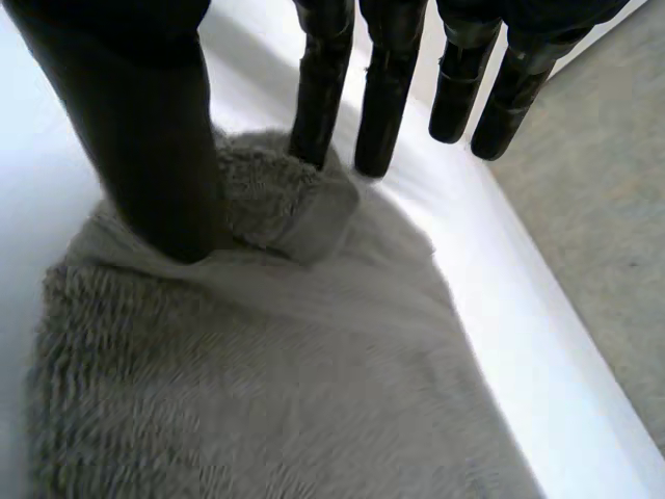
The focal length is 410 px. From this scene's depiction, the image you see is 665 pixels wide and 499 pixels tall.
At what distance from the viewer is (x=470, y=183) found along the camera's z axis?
1.945ft

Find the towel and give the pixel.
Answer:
(260, 395)

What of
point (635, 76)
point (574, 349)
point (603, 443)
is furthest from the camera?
point (635, 76)

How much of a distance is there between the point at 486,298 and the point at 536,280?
21.5 cm

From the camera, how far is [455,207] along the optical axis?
0.473 metres

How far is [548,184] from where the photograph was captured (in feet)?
2.273

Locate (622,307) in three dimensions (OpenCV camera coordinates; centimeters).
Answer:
(41.1, 8.5, 56.6)

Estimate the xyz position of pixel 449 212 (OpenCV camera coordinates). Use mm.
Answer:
(132, -37, 448)

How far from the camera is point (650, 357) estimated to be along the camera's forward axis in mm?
529

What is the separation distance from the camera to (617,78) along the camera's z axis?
0.657 metres

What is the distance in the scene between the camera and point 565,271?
0.634 metres

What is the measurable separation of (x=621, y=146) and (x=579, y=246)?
16.8cm

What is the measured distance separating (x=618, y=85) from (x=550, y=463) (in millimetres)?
634

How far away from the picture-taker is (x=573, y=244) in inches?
25.07

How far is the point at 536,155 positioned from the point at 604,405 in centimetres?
44.5

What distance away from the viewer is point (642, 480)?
0.387 m

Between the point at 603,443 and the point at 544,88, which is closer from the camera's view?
the point at 603,443

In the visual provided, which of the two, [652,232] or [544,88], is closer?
[652,232]
